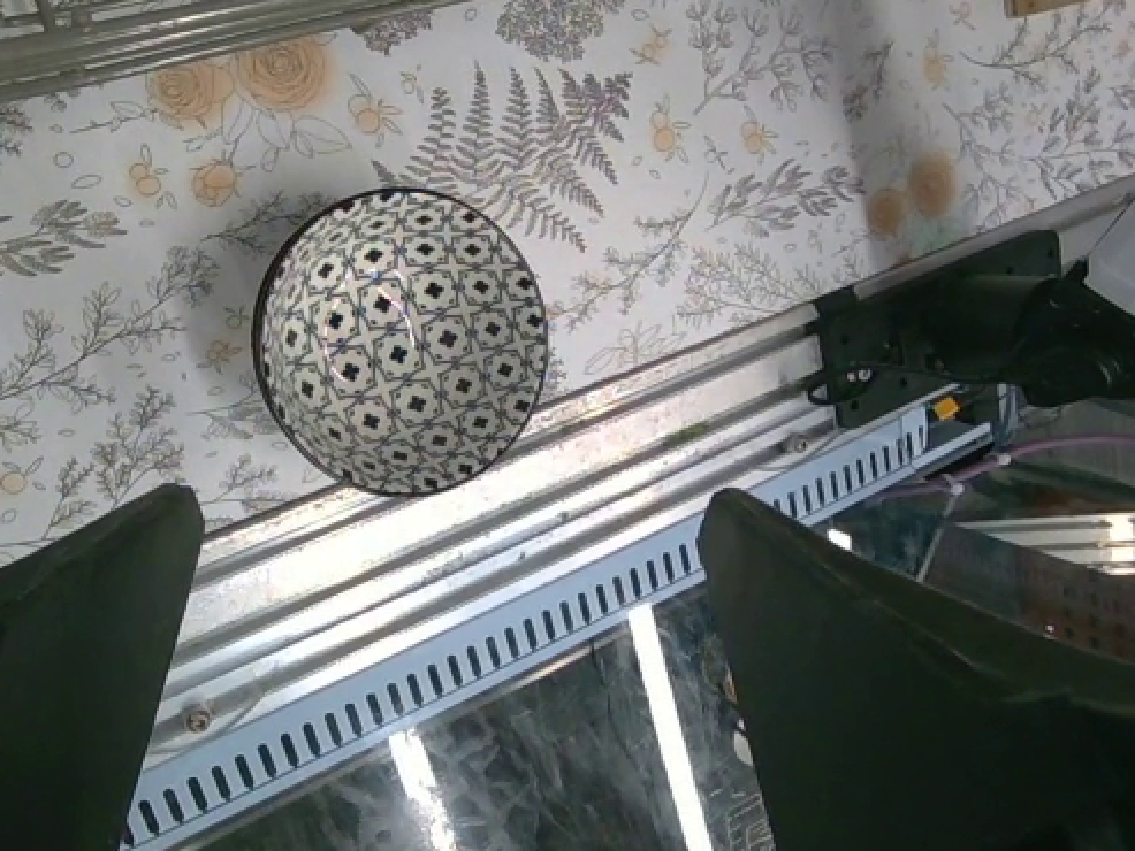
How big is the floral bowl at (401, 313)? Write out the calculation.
Real size ≈ 11.1 cm
Edge pixels: (400, 192), (400, 493)
Size in the image = 493 − 192 = 301 px
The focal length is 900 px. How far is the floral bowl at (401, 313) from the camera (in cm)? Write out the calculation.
Distance from the camera = focal length × real size ÷ size in the image = 900 × 11.1 ÷ 301 = 33.2 cm
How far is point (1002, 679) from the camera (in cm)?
7.4
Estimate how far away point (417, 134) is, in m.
0.399
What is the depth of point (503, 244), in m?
0.346
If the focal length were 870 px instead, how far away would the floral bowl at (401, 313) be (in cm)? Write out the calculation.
Distance from the camera = focal length × real size ÷ size in the image = 870 × 11.1 ÷ 301 = 32.1 cm
